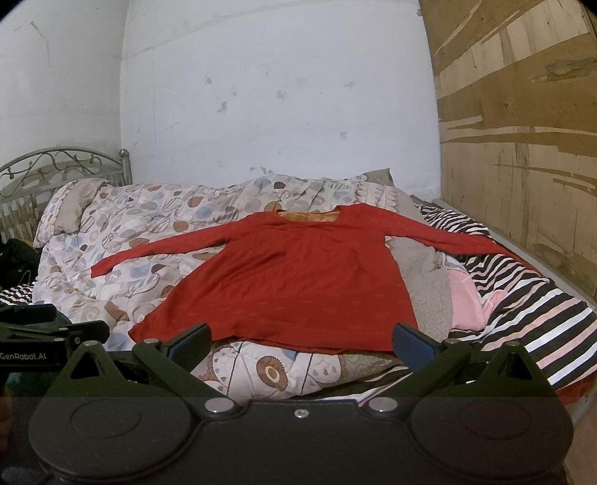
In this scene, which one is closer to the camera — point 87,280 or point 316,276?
point 316,276

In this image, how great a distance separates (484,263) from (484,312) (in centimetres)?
19.3

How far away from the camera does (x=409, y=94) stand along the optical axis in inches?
55.73

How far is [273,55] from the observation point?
146.4 cm

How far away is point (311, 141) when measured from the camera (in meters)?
1.64

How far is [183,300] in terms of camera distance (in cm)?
42.4

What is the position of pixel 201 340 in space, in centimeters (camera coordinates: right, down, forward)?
(-4.6, 3.7, 11.7)

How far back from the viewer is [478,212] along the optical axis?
1.06m

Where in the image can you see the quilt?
[157,228]

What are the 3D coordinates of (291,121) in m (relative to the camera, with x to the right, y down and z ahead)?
(-0.067, -0.854, 1.613)

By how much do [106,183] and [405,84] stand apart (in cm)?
179.0

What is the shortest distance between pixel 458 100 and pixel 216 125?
1.50m

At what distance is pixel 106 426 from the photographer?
0.04m

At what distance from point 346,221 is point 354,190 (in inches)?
9.28

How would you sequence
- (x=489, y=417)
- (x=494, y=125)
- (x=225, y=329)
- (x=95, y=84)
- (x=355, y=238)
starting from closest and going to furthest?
1. (x=489, y=417)
2. (x=225, y=329)
3. (x=355, y=238)
4. (x=494, y=125)
5. (x=95, y=84)

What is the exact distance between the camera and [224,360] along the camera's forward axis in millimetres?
294

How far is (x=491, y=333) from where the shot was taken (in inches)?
12.56

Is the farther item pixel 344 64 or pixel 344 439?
pixel 344 64
